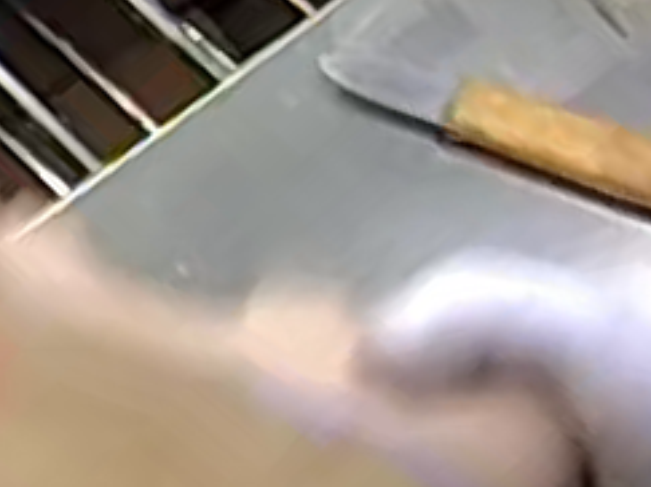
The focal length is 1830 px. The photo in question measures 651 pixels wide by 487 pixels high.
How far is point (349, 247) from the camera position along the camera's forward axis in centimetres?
70.1

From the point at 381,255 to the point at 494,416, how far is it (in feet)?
0.766

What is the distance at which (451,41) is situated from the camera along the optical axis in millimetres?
731

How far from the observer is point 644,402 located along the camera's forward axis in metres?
0.478

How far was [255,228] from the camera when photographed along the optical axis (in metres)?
0.698

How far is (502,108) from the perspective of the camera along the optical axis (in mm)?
698

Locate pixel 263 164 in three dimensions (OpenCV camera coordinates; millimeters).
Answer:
(-24, -31, 707)

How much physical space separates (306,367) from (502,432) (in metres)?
0.053

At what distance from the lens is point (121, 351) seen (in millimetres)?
488

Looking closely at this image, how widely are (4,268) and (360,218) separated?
229 mm

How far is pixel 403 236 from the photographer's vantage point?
27.56 inches

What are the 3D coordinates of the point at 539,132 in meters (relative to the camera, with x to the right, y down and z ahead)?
(0.081, -0.042, 0.692)

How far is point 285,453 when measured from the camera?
1.519ft

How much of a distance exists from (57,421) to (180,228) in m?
0.222

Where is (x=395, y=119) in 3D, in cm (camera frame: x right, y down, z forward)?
(2.7, -4.8, 70.9)

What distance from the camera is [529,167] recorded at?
0.695m

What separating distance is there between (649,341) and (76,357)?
0.497ft

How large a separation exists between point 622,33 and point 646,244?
0.096 meters
